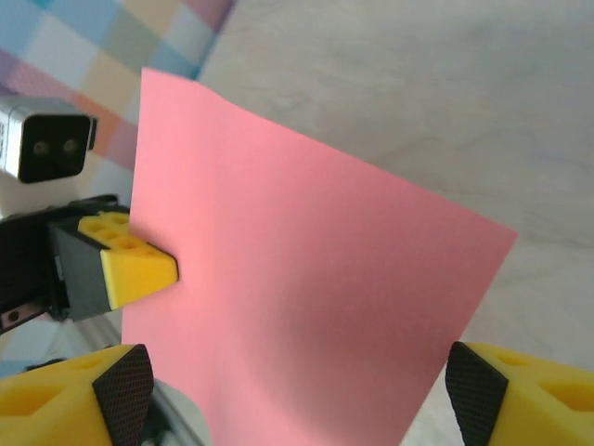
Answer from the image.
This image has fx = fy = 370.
how much left or right till im lined up with the sheet seen at 306,296
Use millimeters. No need to be exact. right by 4
how much further does the gripper need to advance to be level with the sheet seen at 306,296
Use millimeters. No need to be exact. 49
